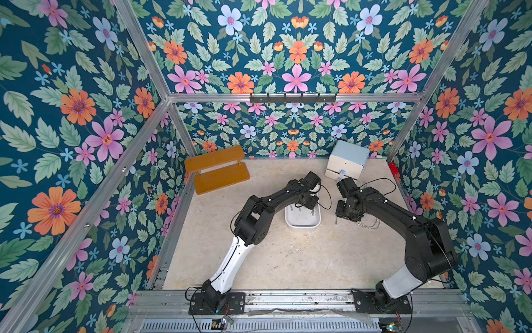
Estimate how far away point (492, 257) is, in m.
0.665
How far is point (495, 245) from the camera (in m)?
0.660
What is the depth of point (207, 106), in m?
1.001
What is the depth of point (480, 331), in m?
0.705
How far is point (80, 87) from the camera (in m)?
0.574
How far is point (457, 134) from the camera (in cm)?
79.4
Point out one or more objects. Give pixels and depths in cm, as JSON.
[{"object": "aluminium front rail", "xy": [444, 310], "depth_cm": 74.9}]
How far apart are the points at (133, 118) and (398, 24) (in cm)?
104.5
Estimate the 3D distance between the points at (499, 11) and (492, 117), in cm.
32.9
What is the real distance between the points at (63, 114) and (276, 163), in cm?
86.8
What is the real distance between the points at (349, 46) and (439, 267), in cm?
79.7
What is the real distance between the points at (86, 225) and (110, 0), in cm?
71.6
